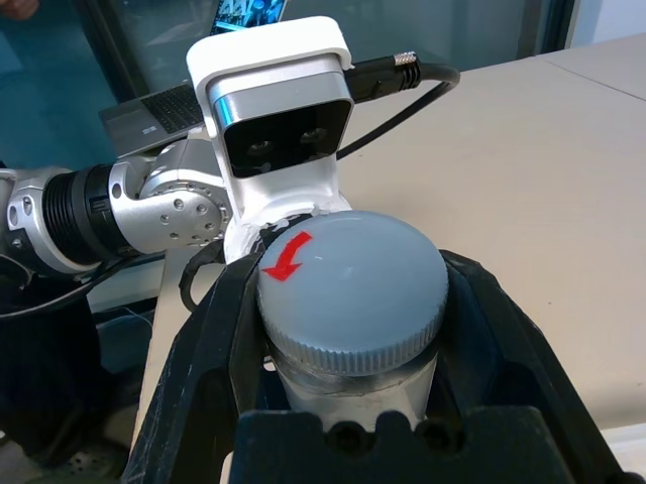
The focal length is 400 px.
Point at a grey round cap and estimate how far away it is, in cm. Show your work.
Position in the image: (353, 282)
Endpoints: (258, 293), (446, 293)
Size in the image = 446 - 258 = 188 px
True size ≈ 4.8 cm
Depth = focal length · true size / size in the image = 400 · 4.8 / 188 = 10.2 cm
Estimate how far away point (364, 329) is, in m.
0.094
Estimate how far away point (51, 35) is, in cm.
80.7
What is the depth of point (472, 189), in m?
0.435
